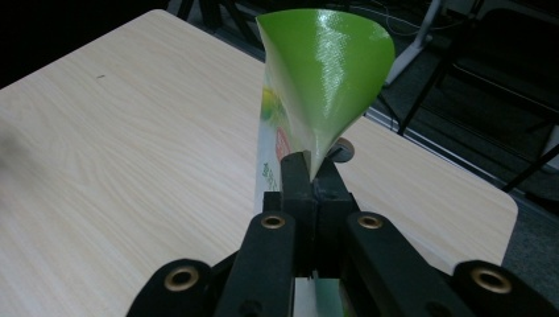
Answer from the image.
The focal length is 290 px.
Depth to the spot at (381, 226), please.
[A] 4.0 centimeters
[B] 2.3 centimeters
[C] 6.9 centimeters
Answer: C
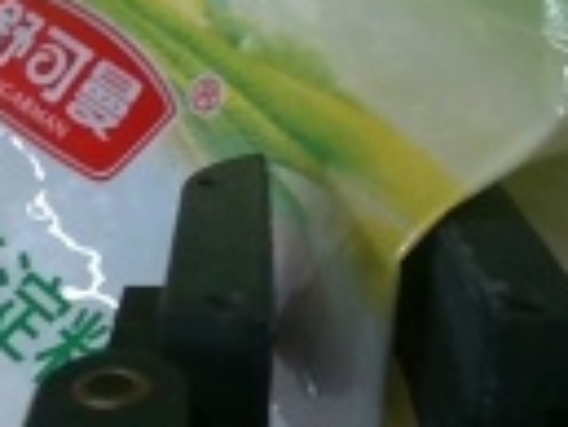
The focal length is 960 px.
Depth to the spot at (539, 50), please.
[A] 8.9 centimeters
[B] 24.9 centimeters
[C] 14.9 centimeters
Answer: A
